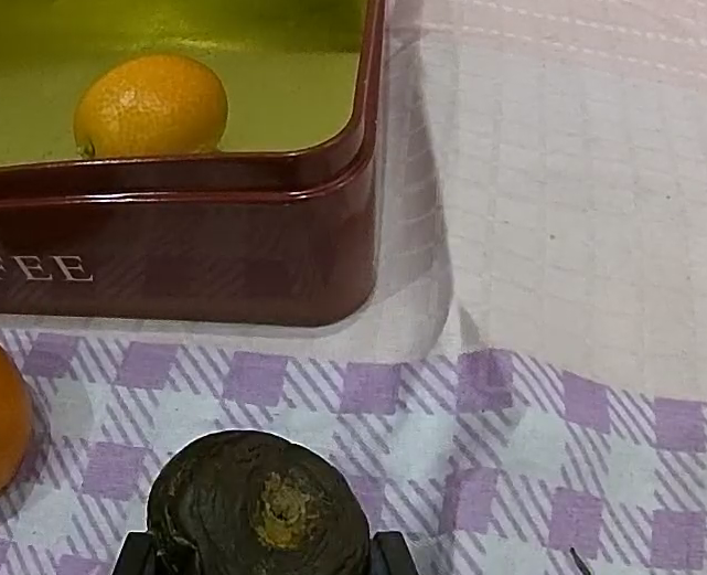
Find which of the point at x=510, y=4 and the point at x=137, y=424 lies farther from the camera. The point at x=510, y=4.
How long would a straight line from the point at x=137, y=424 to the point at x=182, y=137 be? 7.1 cm.
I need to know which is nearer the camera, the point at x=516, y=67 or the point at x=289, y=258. The point at x=289, y=258.
